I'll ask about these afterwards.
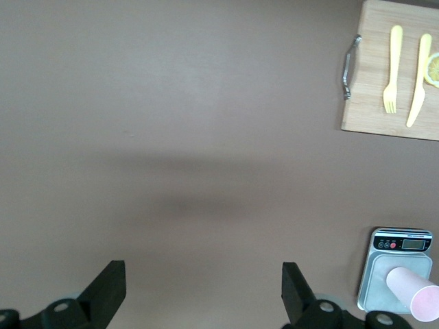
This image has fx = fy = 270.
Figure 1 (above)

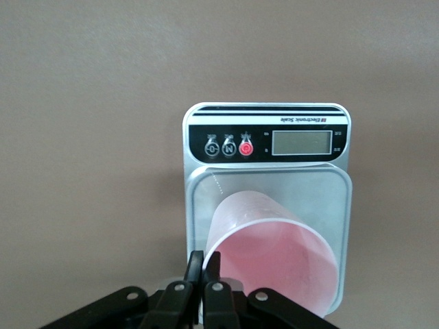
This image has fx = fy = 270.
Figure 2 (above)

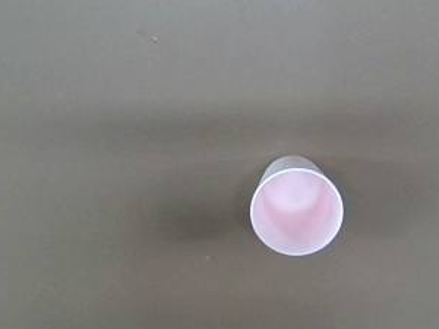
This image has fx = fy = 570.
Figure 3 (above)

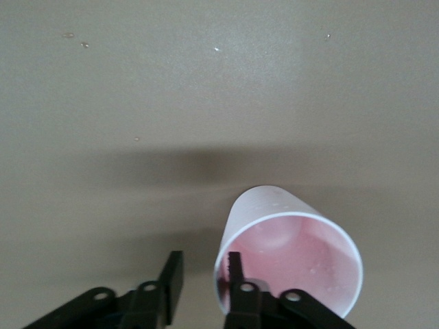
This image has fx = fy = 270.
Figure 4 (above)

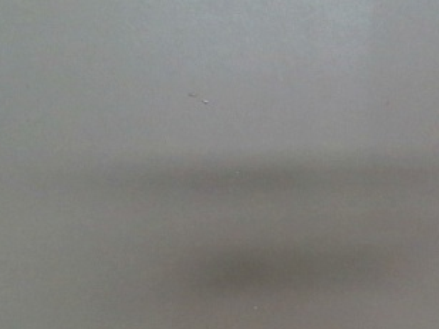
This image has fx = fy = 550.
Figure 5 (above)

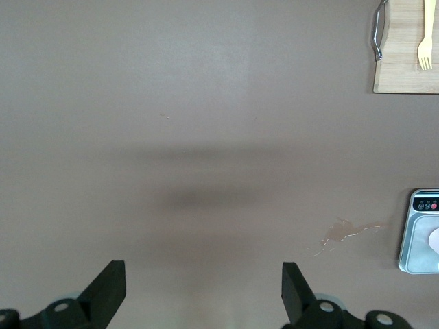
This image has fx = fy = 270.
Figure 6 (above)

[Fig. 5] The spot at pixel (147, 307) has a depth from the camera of 58.0 cm.
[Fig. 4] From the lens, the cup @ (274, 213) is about 13.4 cm away.
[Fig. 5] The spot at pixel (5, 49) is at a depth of 55.0 cm.
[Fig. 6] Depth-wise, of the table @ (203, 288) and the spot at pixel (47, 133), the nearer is the spot at pixel (47, 133).
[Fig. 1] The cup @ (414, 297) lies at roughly 49.2 cm from the camera.
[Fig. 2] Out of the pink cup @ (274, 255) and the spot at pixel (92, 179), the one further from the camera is the spot at pixel (92, 179).
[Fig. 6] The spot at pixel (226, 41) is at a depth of 49.3 cm.
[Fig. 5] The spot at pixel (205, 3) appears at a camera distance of 52.1 cm.
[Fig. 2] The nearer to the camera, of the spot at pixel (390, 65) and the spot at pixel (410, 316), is the spot at pixel (390, 65).
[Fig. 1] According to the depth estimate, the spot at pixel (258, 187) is 54.3 cm from the camera.
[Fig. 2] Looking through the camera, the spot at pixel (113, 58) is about 22.4 cm away.
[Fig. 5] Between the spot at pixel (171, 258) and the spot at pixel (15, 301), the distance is 16.8 cm.
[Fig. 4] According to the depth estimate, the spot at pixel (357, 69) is 19.4 cm from the camera.
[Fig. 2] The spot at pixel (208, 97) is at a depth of 23.8 cm.
